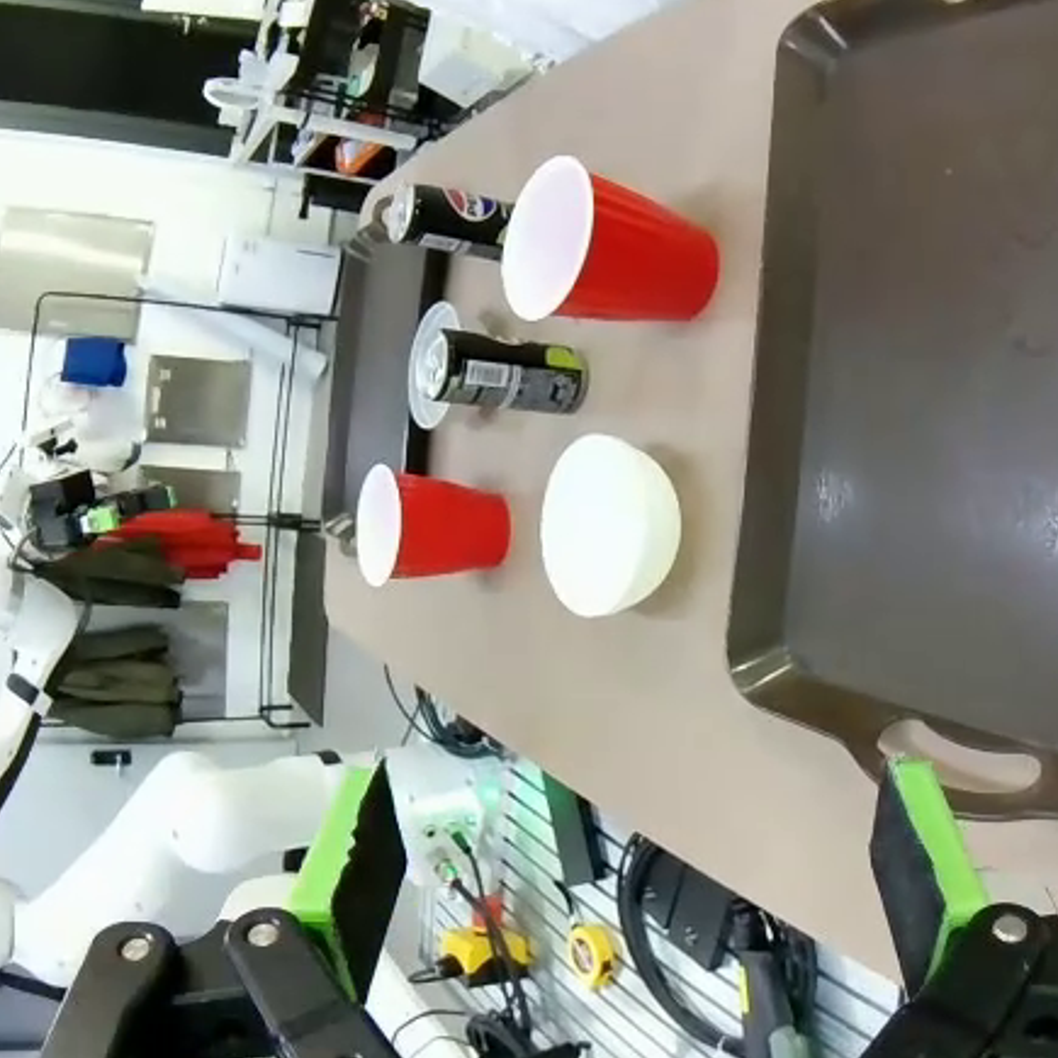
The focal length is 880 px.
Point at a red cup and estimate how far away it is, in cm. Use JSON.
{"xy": [594, 251], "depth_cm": 45.9}
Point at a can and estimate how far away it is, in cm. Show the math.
Location: (475, 370)
Opposite edges: (424, 362), (585, 385)
Span in the image = √((585 − 424)² + (385 − 362)²) = 163 px
Physical span ≈ 11.8 cm
Distance from the camera = focal length × physical span / span in the image = 880 × 11.8 / 163 = 63.7 cm
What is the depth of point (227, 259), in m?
3.74
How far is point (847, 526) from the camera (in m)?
0.43
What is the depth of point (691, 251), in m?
0.51
